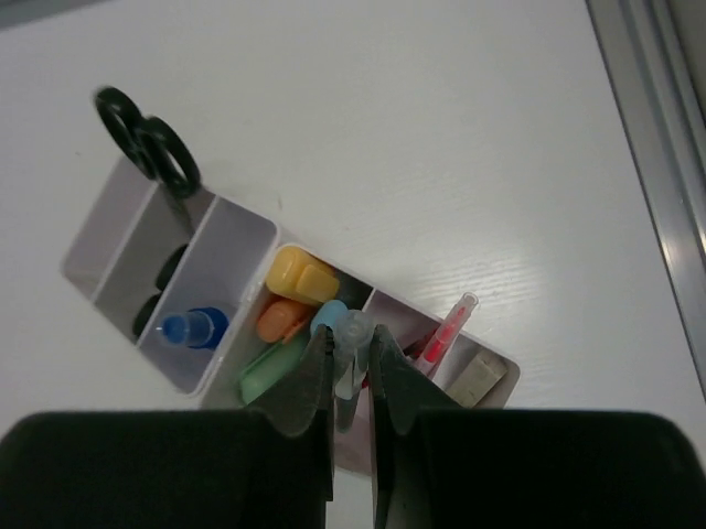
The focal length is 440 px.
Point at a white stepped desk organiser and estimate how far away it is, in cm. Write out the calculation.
Pixel: (130, 231)
Endpoints: (143, 354), (221, 197)
Apparent size = sqrt((221 - 143)^2 + (354 - 197)^2) = 175 px
True size ≈ 9.2 cm
Distance from the camera = focal length * true size / apparent size = 440 * 9.2 / 175 = 23.1 cm
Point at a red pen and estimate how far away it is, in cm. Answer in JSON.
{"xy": [459, 314], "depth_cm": 22.3}
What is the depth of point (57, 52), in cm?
37.3
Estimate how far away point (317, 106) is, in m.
0.347
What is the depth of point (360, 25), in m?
0.350
